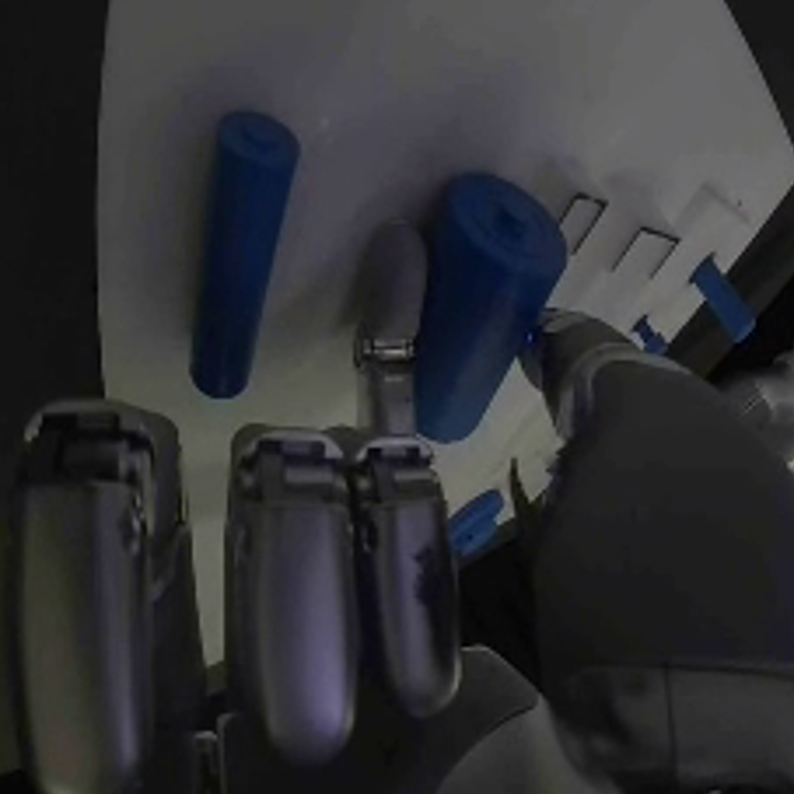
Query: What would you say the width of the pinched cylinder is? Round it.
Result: 3 cm.
